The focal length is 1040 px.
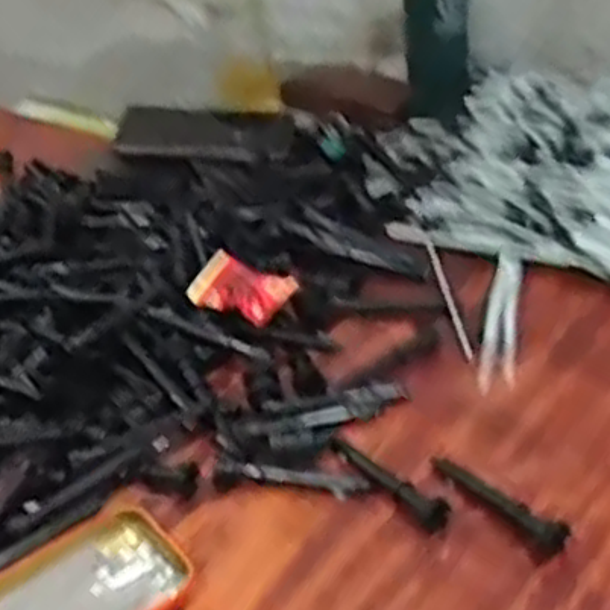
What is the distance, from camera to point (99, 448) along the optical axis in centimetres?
64.4

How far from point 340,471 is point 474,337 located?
0.17 meters

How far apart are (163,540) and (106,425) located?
11.4 cm

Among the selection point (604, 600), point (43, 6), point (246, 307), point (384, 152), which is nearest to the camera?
point (604, 600)

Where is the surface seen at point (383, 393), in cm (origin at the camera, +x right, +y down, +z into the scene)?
(5.1, 5.9, 69.1)

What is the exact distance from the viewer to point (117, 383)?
0.70 metres

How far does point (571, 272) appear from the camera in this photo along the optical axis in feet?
2.54

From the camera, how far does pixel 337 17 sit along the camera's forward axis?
1.27m

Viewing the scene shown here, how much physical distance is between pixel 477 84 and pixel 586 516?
469 millimetres

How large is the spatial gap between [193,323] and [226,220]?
12.3 centimetres

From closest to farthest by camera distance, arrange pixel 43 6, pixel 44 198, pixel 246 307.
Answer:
pixel 246 307 → pixel 44 198 → pixel 43 6

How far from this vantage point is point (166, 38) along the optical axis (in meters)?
1.41

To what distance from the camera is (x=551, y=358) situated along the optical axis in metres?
0.69

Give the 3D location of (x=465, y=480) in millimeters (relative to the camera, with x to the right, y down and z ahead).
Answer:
(93, 102, 615)

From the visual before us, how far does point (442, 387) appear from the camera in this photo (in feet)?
2.30

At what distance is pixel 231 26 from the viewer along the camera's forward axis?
114.5 centimetres

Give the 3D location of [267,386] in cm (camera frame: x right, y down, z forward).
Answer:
(-2.4, 5.3, 67.5)

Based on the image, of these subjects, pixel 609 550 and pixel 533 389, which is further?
pixel 533 389

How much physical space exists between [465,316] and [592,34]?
1.432ft

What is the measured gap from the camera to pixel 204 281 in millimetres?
775

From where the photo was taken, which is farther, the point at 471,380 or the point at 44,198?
the point at 44,198

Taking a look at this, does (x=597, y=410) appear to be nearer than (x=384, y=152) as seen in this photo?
Yes

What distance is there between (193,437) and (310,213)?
25.3 cm
